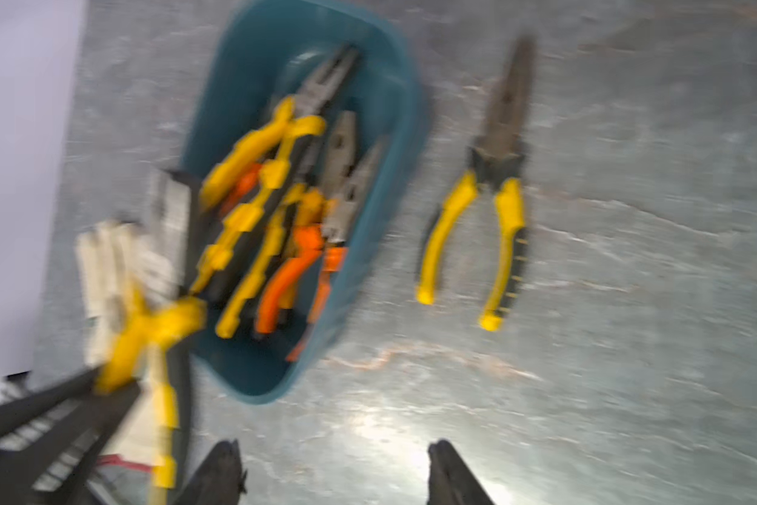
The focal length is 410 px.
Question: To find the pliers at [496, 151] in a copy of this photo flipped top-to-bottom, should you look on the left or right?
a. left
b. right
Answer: b. right

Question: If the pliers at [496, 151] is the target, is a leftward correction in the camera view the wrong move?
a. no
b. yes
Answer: b. yes

